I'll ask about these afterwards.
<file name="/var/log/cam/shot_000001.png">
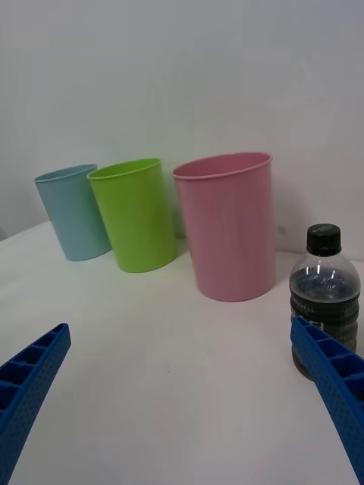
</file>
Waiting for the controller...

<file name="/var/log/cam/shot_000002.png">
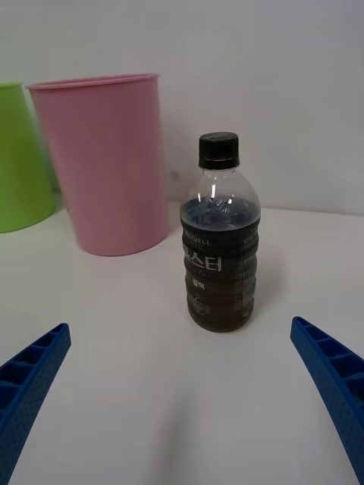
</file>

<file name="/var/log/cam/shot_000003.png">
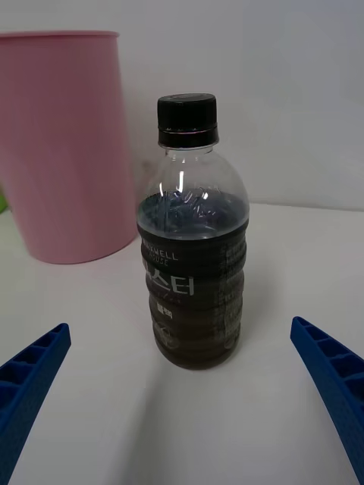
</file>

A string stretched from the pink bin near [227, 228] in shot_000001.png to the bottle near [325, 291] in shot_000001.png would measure 185 millimetres.
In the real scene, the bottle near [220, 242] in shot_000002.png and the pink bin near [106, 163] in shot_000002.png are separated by 190 millimetres, point to point.
